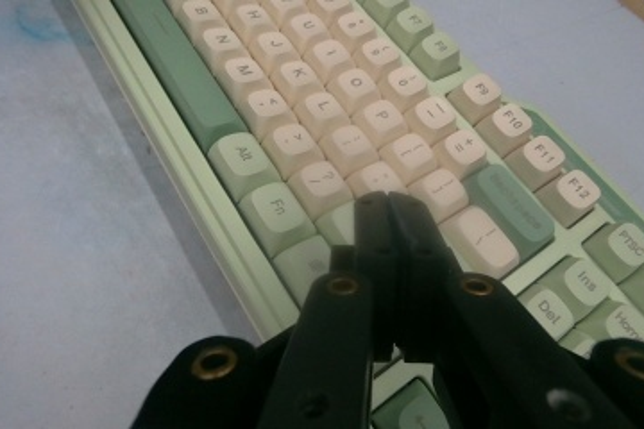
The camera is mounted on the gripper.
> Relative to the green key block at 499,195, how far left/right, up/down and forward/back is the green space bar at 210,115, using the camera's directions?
left by 10.5 centimetres, up by 2.8 centimetres, back by 0.4 centimetres
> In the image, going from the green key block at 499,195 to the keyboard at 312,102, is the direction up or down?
up
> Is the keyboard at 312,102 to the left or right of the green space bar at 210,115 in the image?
right
